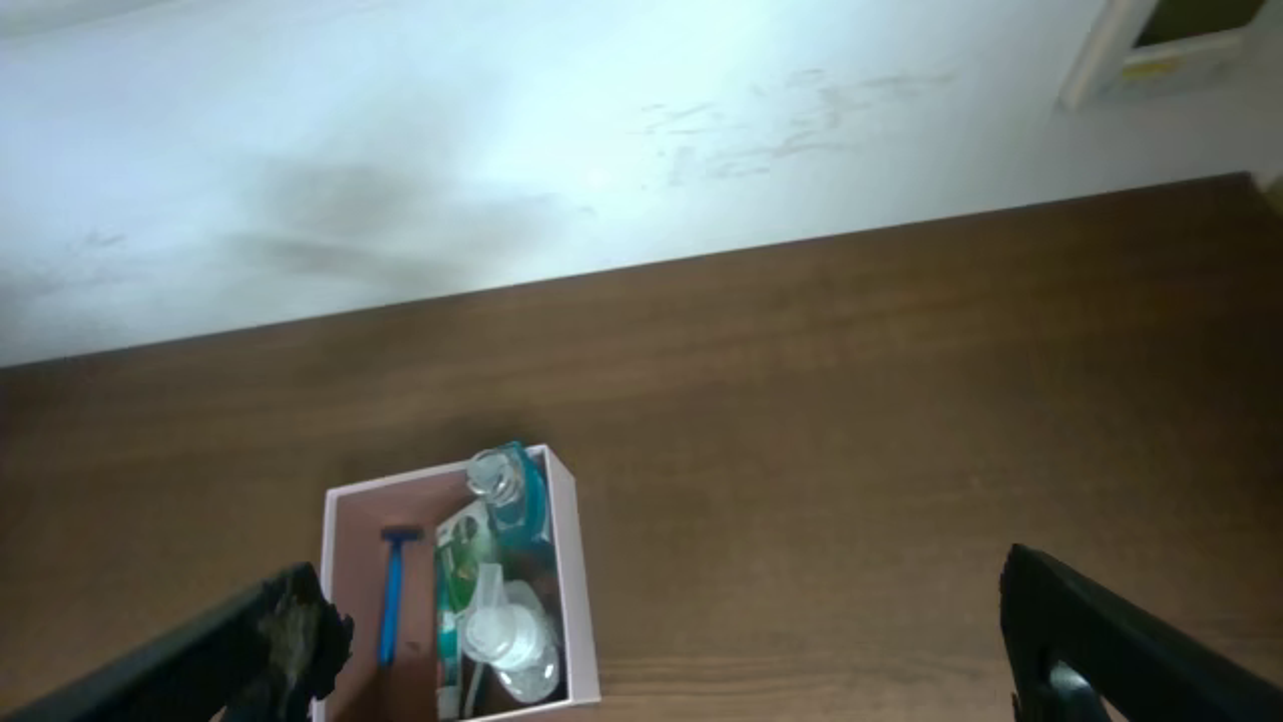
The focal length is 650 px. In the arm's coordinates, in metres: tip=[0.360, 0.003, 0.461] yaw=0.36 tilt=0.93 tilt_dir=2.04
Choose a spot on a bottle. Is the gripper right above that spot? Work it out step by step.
Bottle: at (510, 638)
Spot straight below the gripper: (728, 687)
Error right in the image ≈ -0.127 m
Error up in the image ≈ 0.022 m
Image right, in the arm's axes = (cos(yaw), sin(yaw)) = (cos(0.36), sin(0.36)) = (0.936, 0.352)
Image up, in the arm's axes = (-sin(yaw), cos(yaw)) = (-0.352, 0.936)
Move = error right × image right + error up × image up = -0.127 × (0.936, 0.352) + 0.022 × (-0.352, 0.936) = (-0.127, -0.024) m
Goal = tip + move = (0.360, 0.003) + (-0.127, -0.024) = (0.233, -0.021) m
Length of the move = √((-0.127)² + (-0.024)²) = 0.129 m
Lined up (within 0.02 m)? 0.129 ≥ 0.02, so no
